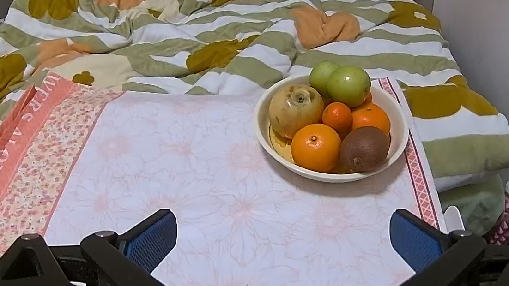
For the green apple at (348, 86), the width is 5.2cm.
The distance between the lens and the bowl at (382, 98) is 47.5cm.
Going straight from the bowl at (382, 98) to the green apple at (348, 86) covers 8.5cm.
